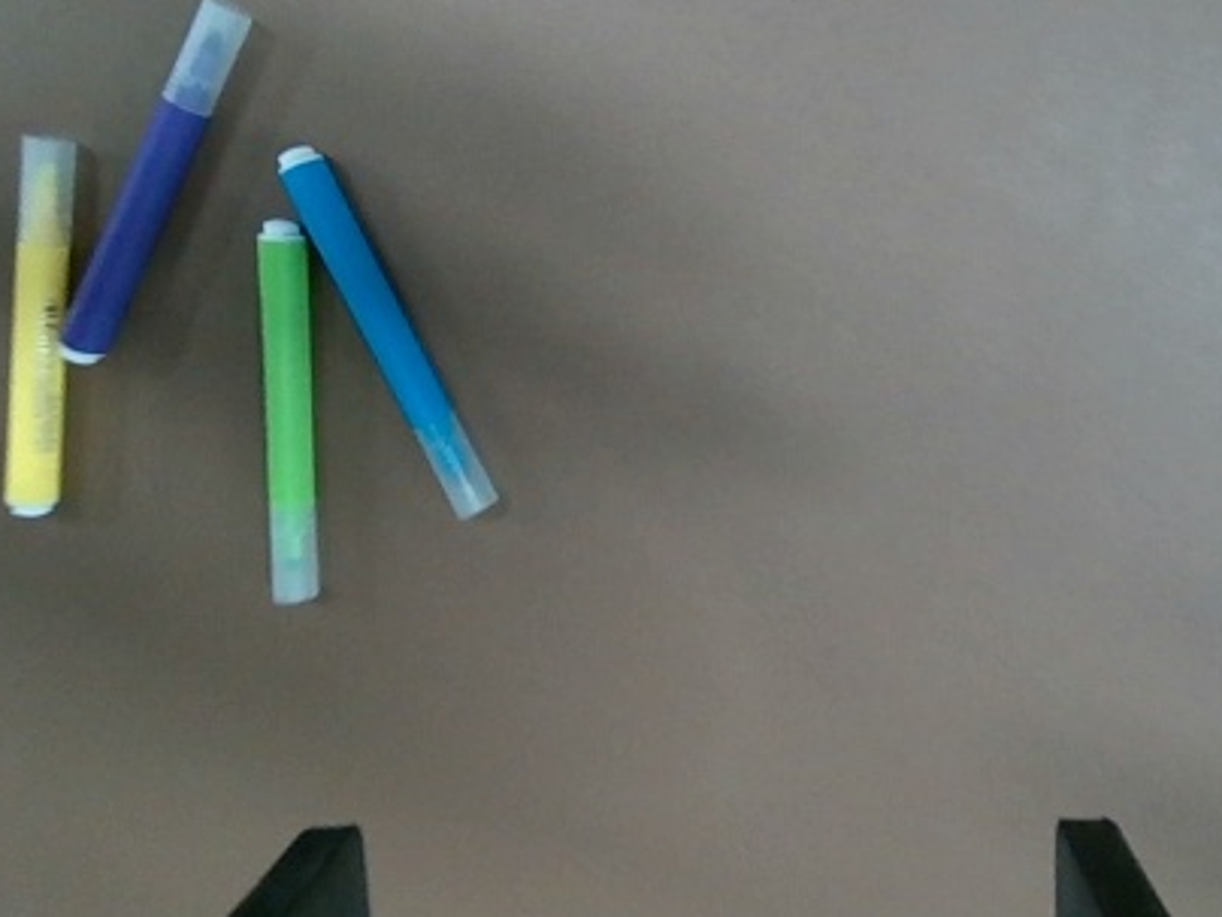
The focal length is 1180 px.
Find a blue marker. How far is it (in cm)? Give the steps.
Pixel: (331, 219)
Edges: (293, 150), (480, 514)
Size in the image = √((480 − 293)² + (514 − 150)²) = 409 px
Physical size ≈ 13.0 cm
Distance from the camera = focal length × physical size ÷ size in the image = 1180 × 13.0 ÷ 409 = 37.5 cm
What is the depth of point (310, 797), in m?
0.431
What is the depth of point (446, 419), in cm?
38.5
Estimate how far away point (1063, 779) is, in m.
0.411
